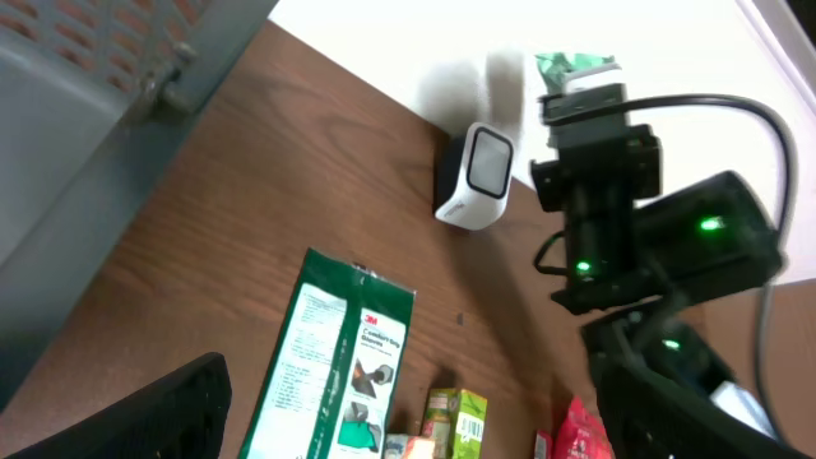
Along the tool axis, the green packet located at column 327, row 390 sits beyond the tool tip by 21.3 cm.
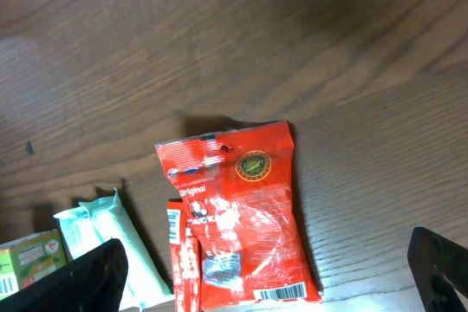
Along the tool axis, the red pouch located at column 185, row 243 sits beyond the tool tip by 13.8 cm.
